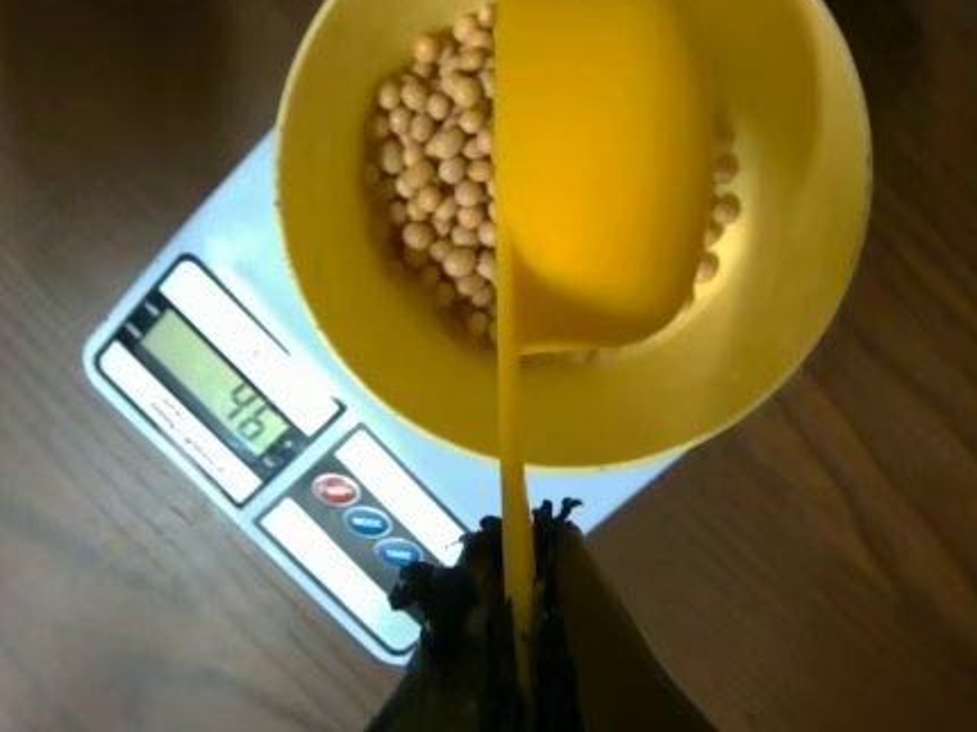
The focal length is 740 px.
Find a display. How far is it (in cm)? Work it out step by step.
Location: (203, 371)
Endpoints: (154, 325), (274, 441)
Size in the image = sqrt((274 - 154)^2 + (441 - 325)^2) = 167 px
Real size: about 5.1 cm
Depth = focal length * real size / size in the image = 740 * 5.1 / 167 = 22.6 cm
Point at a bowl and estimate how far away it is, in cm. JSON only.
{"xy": [623, 410], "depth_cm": 17.2}
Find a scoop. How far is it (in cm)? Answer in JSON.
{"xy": [603, 107], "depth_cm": 10.3}
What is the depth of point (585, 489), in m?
0.223
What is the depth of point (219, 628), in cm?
26.9
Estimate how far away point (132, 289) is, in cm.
22.6
